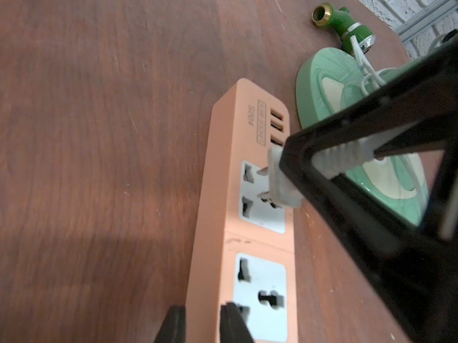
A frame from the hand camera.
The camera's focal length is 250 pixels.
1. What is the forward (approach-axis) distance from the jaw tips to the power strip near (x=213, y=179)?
about 6 cm
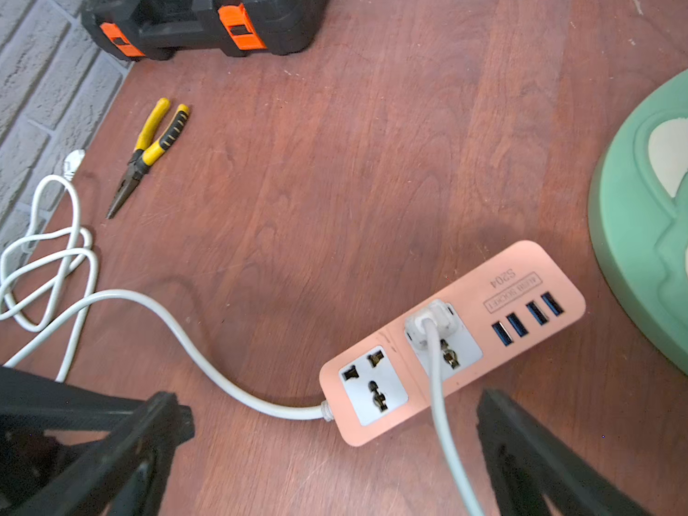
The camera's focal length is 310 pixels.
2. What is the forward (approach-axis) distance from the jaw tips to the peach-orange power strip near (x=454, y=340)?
about 8 cm
